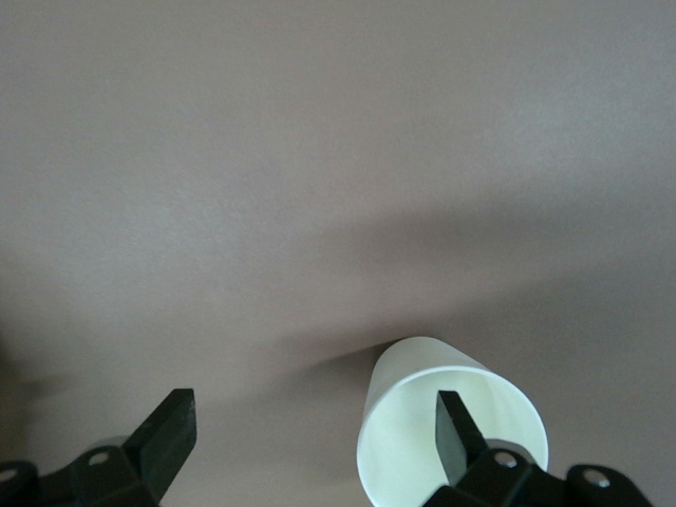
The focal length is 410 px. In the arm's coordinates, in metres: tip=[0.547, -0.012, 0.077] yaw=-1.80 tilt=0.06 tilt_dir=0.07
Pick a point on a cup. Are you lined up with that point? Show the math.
Cup: at (399, 469)
Going straight down, the gripper lands at: (326, 357)
Offset right in the image: about 0.039 m
Offset up in the image: about -0.046 m
Image right, in the arm's axes = (cos(yaw), sin(yaw)) = (cos(-1.80), sin(-1.80)) = (-0.227, -0.974)
Image up, in the arm's axes = (-sin(yaw), cos(yaw)) = (0.974, -0.227)
Move = offset right * image right + offset up * image up = 0.039 * (-0.227, -0.974) + (-0.046) * (0.974, -0.227) = (-0.054, -0.028) m
Target = tip + move = (0.547, -0.012) + (-0.054, -0.028) = (0.493, -0.040) m
Length of the move = sqrt((-0.054)^2 + (-0.028)^2) = 0.061 m
Lined up (within 0.02 m)? 0.061 >= 0.02, so no
